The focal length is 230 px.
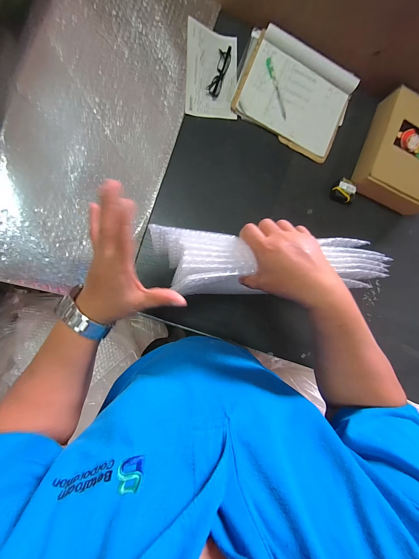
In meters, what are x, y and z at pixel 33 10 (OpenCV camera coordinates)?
(-0.328, -0.502, 0.429)

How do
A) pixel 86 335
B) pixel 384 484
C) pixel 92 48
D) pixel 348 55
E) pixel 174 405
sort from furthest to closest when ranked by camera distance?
pixel 348 55 → pixel 92 48 → pixel 86 335 → pixel 174 405 → pixel 384 484

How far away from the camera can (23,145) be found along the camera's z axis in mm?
441

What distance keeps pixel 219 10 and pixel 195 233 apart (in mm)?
706

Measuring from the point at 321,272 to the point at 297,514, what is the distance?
200 mm

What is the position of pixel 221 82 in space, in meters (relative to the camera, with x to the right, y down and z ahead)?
(0.032, -0.521, 0.607)

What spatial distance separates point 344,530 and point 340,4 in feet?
3.139

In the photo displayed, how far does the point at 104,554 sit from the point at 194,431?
0.087 meters

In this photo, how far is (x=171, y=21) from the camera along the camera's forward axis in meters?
0.541

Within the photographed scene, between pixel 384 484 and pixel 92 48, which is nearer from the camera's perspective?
pixel 384 484

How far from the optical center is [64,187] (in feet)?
1.587

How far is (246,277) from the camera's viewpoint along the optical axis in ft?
1.016

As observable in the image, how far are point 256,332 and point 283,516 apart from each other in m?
0.492

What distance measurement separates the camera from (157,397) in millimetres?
248

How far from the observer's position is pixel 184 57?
56.5cm

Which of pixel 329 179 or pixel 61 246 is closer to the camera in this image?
pixel 61 246

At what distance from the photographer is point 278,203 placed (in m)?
0.655

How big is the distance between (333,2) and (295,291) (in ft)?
2.562

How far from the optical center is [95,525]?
5.52 inches

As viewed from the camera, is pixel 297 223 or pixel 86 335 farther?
pixel 297 223

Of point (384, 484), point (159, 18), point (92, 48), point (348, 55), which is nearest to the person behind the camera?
point (384, 484)

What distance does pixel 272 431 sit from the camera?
0.681 feet

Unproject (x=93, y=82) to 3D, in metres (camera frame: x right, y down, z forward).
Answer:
(-0.247, -0.420, 0.489)
